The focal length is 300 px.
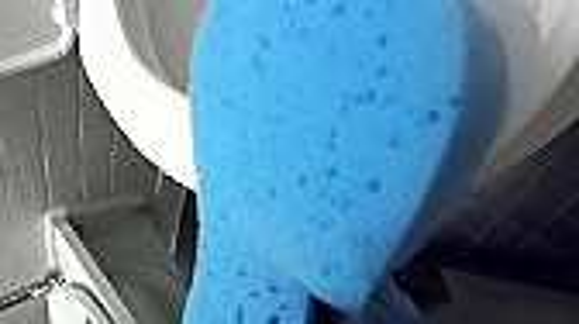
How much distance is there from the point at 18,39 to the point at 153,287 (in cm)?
65.6

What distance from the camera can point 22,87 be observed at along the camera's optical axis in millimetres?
619

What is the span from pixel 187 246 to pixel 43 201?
538 millimetres

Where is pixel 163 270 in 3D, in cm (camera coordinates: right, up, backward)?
(-36.3, -32.8, -92.7)

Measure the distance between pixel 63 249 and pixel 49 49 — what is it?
2.024 feet

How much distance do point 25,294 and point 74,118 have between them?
0.496 metres

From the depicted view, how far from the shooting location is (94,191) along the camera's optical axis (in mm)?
884

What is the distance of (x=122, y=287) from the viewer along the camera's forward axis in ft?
2.410

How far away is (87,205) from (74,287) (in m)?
0.249

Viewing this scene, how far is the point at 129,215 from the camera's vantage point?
0.987 m

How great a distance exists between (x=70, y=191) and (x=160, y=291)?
37.2cm

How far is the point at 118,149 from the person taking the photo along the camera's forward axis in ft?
2.844

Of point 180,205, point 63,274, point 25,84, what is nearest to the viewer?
point 25,84

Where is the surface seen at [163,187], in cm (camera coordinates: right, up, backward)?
(-42.1, -8.3, -107.6)

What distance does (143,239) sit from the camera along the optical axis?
1007 millimetres

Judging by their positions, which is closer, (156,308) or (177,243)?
(156,308)

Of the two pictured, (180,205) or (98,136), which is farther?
(180,205)

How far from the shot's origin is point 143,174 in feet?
3.209

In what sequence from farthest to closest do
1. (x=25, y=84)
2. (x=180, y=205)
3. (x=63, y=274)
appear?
(x=180, y=205)
(x=63, y=274)
(x=25, y=84)

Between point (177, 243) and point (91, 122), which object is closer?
point (91, 122)

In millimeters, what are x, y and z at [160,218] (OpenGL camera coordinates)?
(-462, -207, -1146)

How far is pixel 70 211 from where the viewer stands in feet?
2.754

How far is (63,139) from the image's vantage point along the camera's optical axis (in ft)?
2.418
